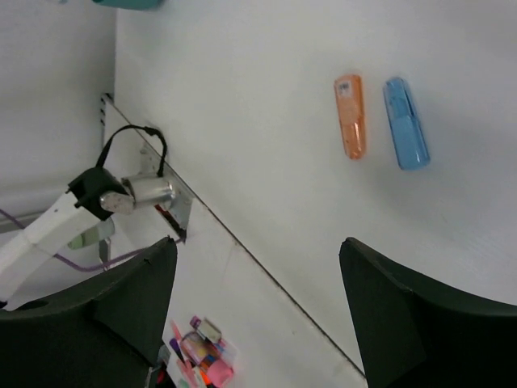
Sweeping your eyes across from the left edge, would the orange highlighter seen at column 347, row 85 be seen before or after the midpoint?
(A) before
(B) after
(B)
If someone blew on the orange highlighter seen at column 347, row 85 from the side facing away from the middle of the photo, which way would it drift in the image, right or left?
(A) right
(B) left
(B)
